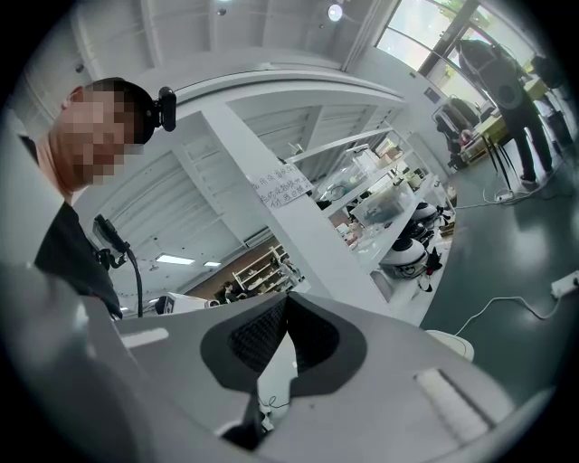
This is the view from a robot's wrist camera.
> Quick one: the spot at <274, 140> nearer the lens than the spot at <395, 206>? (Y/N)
N.
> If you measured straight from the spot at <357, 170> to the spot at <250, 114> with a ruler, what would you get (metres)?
Roughly 1.21 metres.
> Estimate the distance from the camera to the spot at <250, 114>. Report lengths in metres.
Around 1.14 metres.
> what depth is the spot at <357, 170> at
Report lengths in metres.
I'd estimate 0.96 metres.
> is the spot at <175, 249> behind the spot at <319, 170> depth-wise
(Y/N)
Y.
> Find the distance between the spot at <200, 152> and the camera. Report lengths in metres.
1.40 metres from the camera.
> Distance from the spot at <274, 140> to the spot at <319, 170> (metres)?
Straight line: 1.21 metres.
